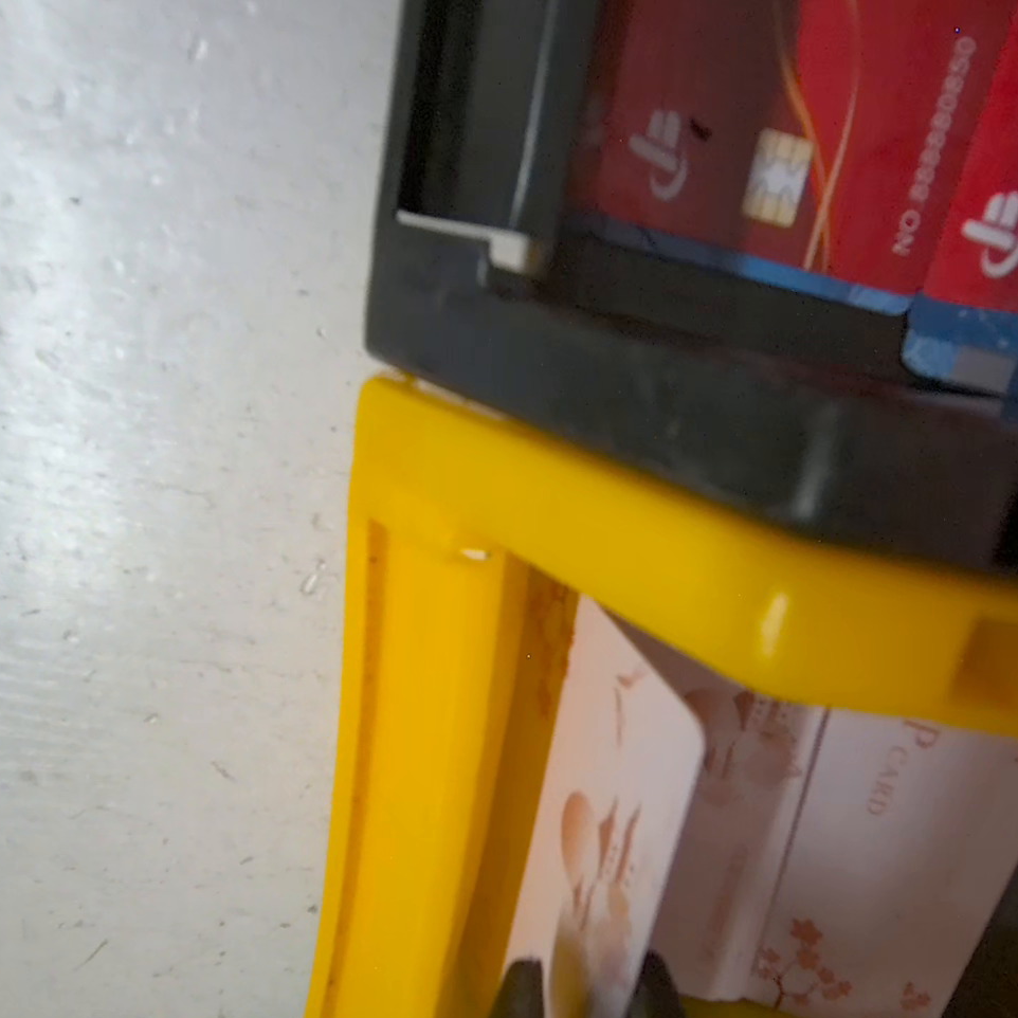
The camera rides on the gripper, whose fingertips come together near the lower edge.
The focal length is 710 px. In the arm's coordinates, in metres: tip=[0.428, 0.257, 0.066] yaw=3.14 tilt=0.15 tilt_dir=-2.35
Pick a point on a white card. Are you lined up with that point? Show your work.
White card: at (604, 829)
Spot straight below the gripper: (570, 756)
Gap right in the picture ≈ 0.000 m
Gap up in the picture ≈ 0.027 m, after correcting for the viewing angle (in raw pixels, the point is below the landing spot)
Picture right, in the arm's axes = (cos(yaw), sin(yaw)) = (cos(3.14), sin(3.14)) = (-1.000, 0.002)
Picture up, in the arm's axes = (-sin(yaw), cos(yaw)) = (-0.002, -1.000)
Move = gap right * picture right + gap up * picture up = 0.000 * (-1.000, 0.002) + 0.027 * (-0.002, -1.000) = (0.000, -0.027) m
New position = tip + move = (0.428, 0.257) + (0.000, -0.027) = (0.428, 0.230) m
Distance to move = sqrt(0.000^2 + (-0.027)^2) = 0.027 m
Lined up (within 0.02 m)? 0.027 >= 0.02, so no
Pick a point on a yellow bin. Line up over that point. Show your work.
Yellow bin: at (712, 617)
Spot straight below the gripper: (570, 756)
Gap right in the picture ≈ 0.005 m
Gap up in the picture ≈ 0.061 m
Picture right, in the arm's axes = (cos(yaw), sin(yaw)) = (cos(3.14), sin(3.14)) = (-1.000, 0.002)
Picture up, in the arm's axes = (-sin(yaw), cos(yaw)) = (-0.002, -1.000)
Move = gap right * picture right + gap up * picture up = 0.005 * (-1.000, 0.002) + 0.061 * (-0.002, -1.000) = (-0.005, -0.061) m
New position = tip + move = (0.428, 0.257) + (-0.005, -0.061) = (0.423, 0.196) m
Distance to move = sqrt((-0.005)^2 + (-0.061)^2) = 0.061 m
Lined up already (within 0.02 m)? 0.061 >= 0.02, so no
